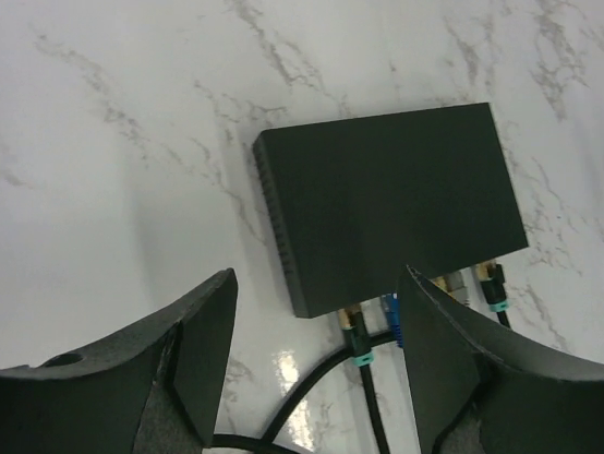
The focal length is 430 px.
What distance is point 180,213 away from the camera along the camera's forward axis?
0.23 m

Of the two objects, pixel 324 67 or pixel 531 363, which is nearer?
pixel 531 363

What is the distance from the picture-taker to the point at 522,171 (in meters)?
0.31

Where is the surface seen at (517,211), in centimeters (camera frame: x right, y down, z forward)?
(14.0, -1.0, 27.1)

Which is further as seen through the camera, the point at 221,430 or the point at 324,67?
the point at 324,67

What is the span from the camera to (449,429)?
0.09 meters

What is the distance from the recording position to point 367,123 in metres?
0.24

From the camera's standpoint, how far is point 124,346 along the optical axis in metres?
0.08

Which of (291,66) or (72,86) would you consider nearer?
(72,86)

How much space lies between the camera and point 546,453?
5.6 cm

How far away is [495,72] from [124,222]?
0.28 m

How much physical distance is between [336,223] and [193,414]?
141mm

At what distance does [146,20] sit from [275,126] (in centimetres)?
8.9

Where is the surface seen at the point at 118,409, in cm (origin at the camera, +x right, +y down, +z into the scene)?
(-2.7, 2.7, 6.4)

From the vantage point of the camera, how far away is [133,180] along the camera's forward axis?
8.71 inches

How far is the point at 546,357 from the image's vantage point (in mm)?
73

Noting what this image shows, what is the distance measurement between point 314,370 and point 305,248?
0.231 ft

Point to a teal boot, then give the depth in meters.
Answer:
(354, 336), 0.233 meters
